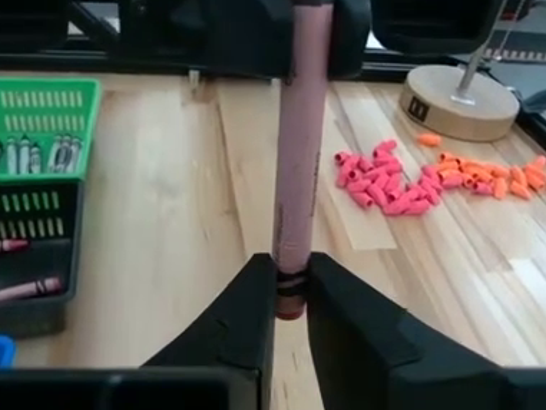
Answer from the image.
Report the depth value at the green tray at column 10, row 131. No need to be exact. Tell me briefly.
The range from the camera to the green tray at column 10, row 131 is 17 in.
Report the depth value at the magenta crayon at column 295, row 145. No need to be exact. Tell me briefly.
The range from the camera to the magenta crayon at column 295, row 145 is 4 in.
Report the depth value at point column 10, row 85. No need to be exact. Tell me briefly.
The range from the camera to point column 10, row 85 is 17 in.
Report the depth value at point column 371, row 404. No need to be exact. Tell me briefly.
The range from the camera to point column 371, row 404 is 3 in.
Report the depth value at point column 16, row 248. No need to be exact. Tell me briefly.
The range from the camera to point column 16, row 248 is 13 in.
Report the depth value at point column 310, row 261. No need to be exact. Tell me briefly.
The range from the camera to point column 310, row 261 is 4 in.
